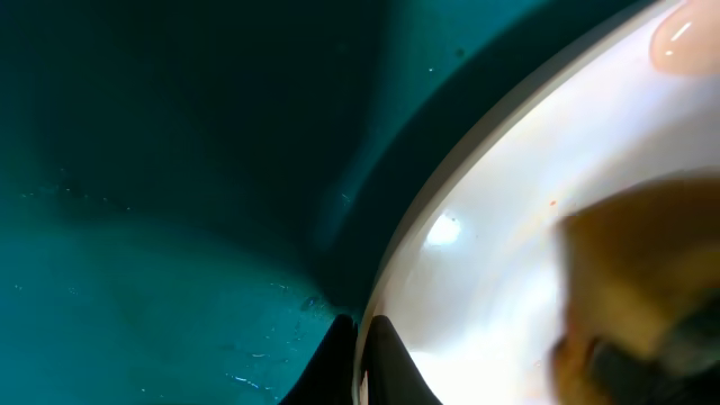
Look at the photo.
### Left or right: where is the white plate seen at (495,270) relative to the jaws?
right

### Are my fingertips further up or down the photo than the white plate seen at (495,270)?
down

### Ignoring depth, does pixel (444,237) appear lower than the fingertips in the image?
no

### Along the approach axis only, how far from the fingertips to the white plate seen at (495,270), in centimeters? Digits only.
1.1

